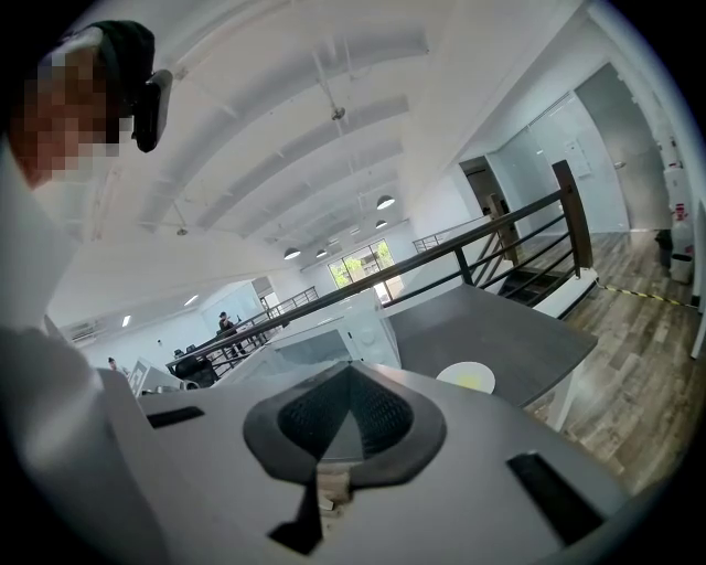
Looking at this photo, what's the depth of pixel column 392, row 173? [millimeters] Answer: 4899 mm.
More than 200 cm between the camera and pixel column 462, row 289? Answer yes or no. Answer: No.
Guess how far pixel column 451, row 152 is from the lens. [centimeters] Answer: 244.3 cm.
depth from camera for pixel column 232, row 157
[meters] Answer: 2.220 m.
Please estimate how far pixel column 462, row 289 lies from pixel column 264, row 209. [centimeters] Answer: 509.6 cm.
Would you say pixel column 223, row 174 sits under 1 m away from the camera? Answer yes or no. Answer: No.
